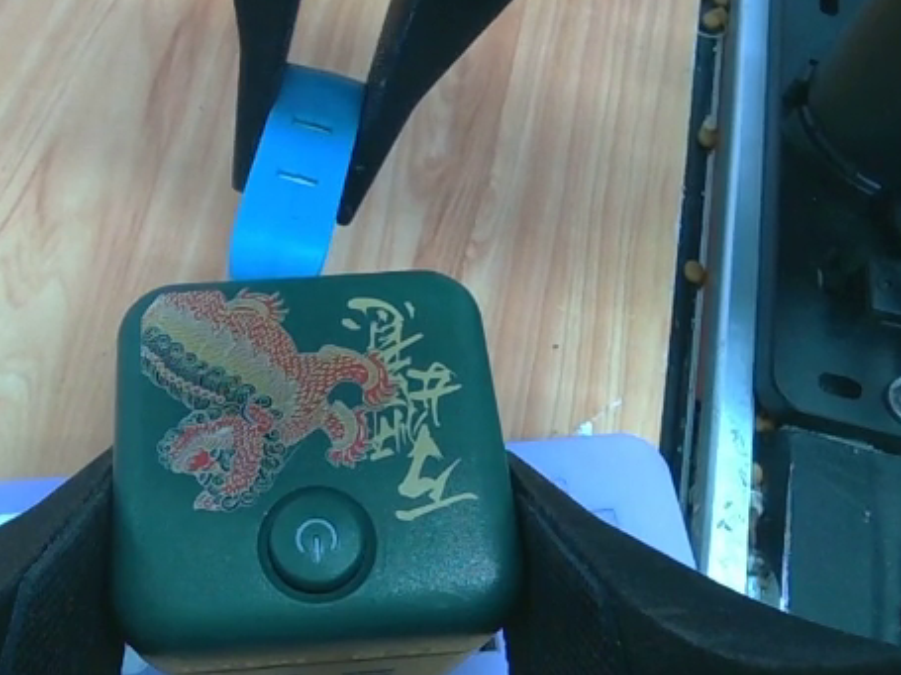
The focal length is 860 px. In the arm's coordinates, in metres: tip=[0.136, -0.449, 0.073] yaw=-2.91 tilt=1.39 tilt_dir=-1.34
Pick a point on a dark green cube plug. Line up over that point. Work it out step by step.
Dark green cube plug: at (315, 525)
Where the gripper would land: (323, 461)
Offset right in the image: about -0.001 m
Offset up in the image: about -0.021 m
Image right, in the arm's axes = (cos(yaw), sin(yaw)) = (cos(-2.91), sin(-2.91)) = (-0.973, -0.230)
Image up, in the arm's axes = (-sin(yaw), cos(yaw)) = (0.230, -0.973)
Move = offset right * image right + offset up * image up = -0.001 * (-0.973, -0.230) + (-0.021) * (0.230, -0.973) = (-0.004, 0.021) m
Target = tip + move = (0.136, -0.449) + (-0.004, 0.021) = (0.132, -0.428) m
Distance to move = sqrt((-0.004)^2 + 0.021^2) = 0.021 m
Lined up before the move (within 0.02 m)? 0.021 >= 0.02, so no
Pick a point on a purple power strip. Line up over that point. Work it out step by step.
Purple power strip: at (606, 470)
Where the gripper would land: (323, 461)
Offset right in the image: about 0.059 m
Offset up in the image: about 0.012 m
Image right, in the arm's axes = (cos(yaw), sin(yaw)) = (cos(-2.91), sin(-2.91)) = (-0.973, -0.230)
Image up, in the arm's axes = (-sin(yaw), cos(yaw)) = (0.230, -0.973)
Move = offset right * image right + offset up * image up = 0.059 * (-0.973, -0.230) + 0.012 * (0.230, -0.973) = (-0.055, -0.025) m
Target = tip + move = (0.136, -0.449) + (-0.055, -0.025) = (0.081, -0.474) m
Distance to move = sqrt((-0.055)^2 + (-0.025)^2) = 0.060 m
Lined up before the move (within 0.02 m)? 0.060 >= 0.02, so no
